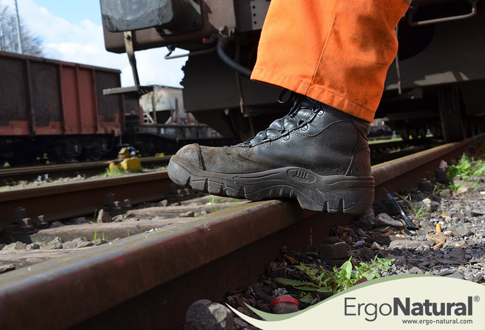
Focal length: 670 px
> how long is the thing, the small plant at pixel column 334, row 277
Approx. 15.7 centimetres
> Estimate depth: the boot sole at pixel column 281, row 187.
Approx. 101.9 centimetres
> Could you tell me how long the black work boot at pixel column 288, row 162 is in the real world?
Approx. 30.4 centimetres
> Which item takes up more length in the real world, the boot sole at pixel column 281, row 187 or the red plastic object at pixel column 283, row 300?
The boot sole
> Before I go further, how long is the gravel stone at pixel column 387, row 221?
Approx. 5.3 centimetres
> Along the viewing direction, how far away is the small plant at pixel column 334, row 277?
Approx. 92.1 centimetres
